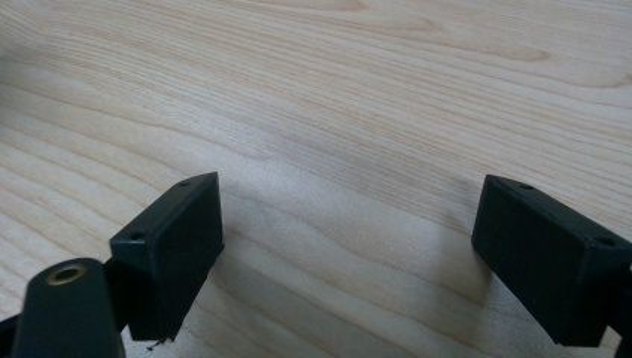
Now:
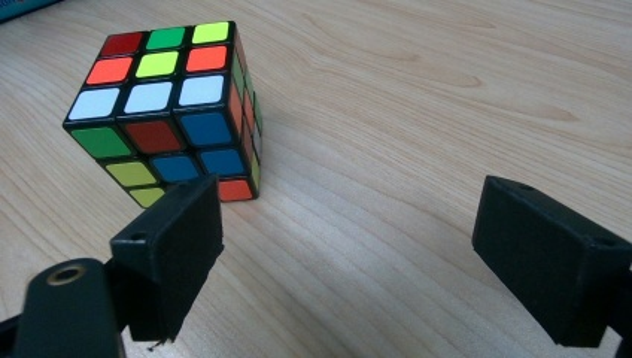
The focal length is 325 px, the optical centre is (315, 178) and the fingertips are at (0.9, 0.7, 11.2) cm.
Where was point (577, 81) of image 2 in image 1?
out of view
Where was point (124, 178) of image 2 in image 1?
out of view
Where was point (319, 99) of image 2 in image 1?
[73, 24]
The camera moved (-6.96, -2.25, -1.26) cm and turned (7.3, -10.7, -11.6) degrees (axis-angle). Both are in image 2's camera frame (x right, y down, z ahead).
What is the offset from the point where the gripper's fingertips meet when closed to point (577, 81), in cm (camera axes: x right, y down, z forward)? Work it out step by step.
Same point in image 1: out of view, so can't triangulate
Depth ≈ 18.5 cm
Right of the camera ≈ 15.1 cm
Down from the camera ≈ -5.6 cm
From the fingertips = (right, down, depth) - fingertips = (15.1, -5.6, 18.5) - (0.9, 0.7, 11.2) = (14.2, -6.3, 7.3) cm
If I closed now, would that point be between the fingertips? no
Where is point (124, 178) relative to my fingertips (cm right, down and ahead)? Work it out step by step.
Same point in image 1: out of view, so can't triangulate
Depth ≈ 12.8 cm
Right of the camera = (x - centre x) · depth / focal length = (124 - 315) · 12.8 / 325 = -7.5 cm
Down from the camera = (y - centre y) · depth / focal length = (178 - 178) · 12.8 / 325 = 0.0 cm
From the fingertips = (right, down, depth) - fingertips = (-7.5, 0.0, 12.8) - (0.9, 0.7, 11.2) = (-8.4, -0.7, 1.6) cm
If I closed now, would that point be between the fingertips? no
